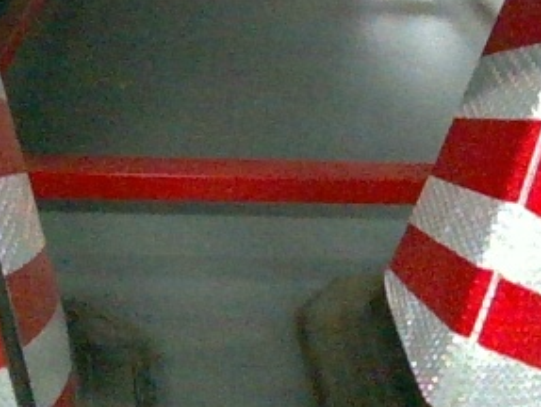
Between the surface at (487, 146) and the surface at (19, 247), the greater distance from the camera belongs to the surface at (487, 146).
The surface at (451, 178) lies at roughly 70.6 cm from the camera.
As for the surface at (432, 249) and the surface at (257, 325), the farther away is the surface at (257, 325).
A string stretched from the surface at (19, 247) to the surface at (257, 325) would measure 43.0 cm.
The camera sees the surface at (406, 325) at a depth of 77.2 cm.
